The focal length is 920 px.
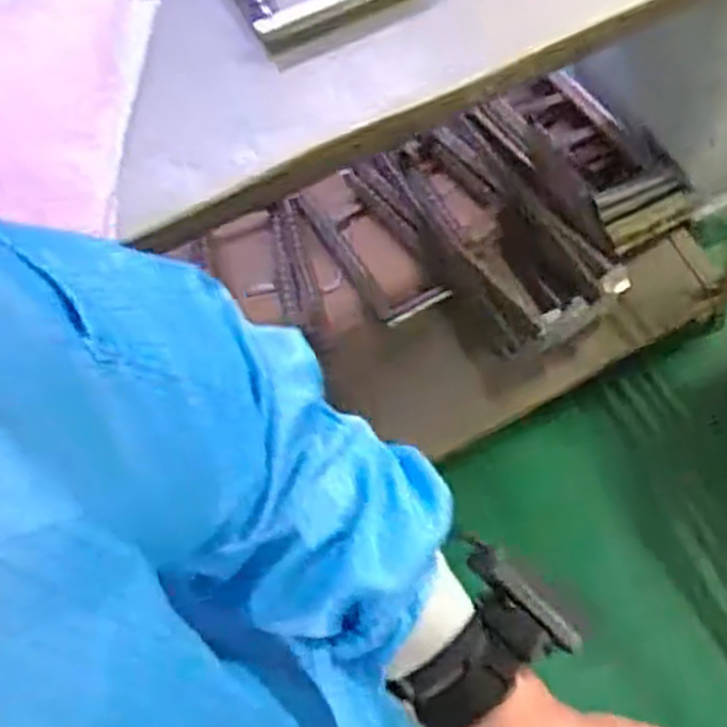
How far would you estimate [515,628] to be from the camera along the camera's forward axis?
0.449 metres

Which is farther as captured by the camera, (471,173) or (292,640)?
(471,173)

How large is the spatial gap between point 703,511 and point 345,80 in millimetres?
1065

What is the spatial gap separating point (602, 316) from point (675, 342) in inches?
9.97

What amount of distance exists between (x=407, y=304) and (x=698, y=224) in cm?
57.0

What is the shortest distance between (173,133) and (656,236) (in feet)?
3.103

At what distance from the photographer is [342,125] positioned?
871 mm

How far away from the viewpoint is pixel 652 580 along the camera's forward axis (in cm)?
158.9

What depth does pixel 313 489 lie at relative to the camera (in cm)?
41.7

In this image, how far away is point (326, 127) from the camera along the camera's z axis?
0.880 m

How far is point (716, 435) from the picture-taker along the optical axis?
1577mm

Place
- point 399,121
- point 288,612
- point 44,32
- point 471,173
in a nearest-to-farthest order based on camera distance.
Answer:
point 288,612 → point 399,121 → point 44,32 → point 471,173

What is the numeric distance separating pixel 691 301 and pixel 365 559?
1297mm

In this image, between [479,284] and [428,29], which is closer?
[428,29]

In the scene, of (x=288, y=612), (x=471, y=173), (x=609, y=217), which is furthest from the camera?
(x=471, y=173)

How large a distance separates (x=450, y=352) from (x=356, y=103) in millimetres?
710

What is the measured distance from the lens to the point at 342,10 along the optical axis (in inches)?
36.11

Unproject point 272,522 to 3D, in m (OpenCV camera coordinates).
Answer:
(-0.037, 0.070, 0.410)

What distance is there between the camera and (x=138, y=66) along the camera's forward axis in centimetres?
95.8

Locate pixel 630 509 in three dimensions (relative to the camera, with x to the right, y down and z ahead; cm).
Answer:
(49.7, 27.3, 163.4)

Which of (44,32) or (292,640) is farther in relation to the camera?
(44,32)

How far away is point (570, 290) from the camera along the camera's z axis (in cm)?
147.9

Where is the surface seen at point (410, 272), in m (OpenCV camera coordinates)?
(0.088, -0.153, 1.582)
